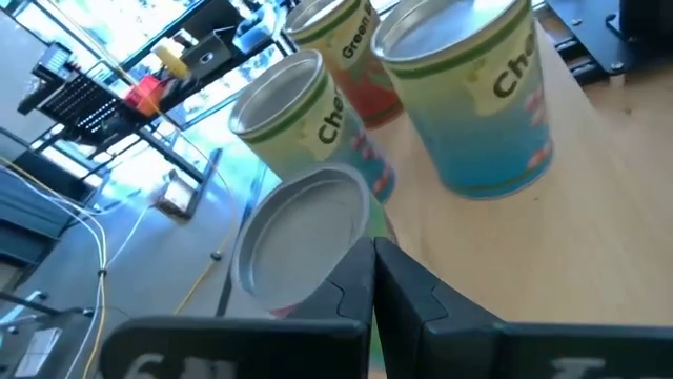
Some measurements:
camera range to the silvery lid at 306,225 (centimeters): 15
distance camera to the green-and-blue can at 473,96 (centimeters): 14
the point at 588,239 depth (from camera) (centimeters): 15
less depth (the point at 9,144 vs the point at 478,100): point at 478,100
more distant: the point at 79,327 or the point at 203,311: point at 79,327
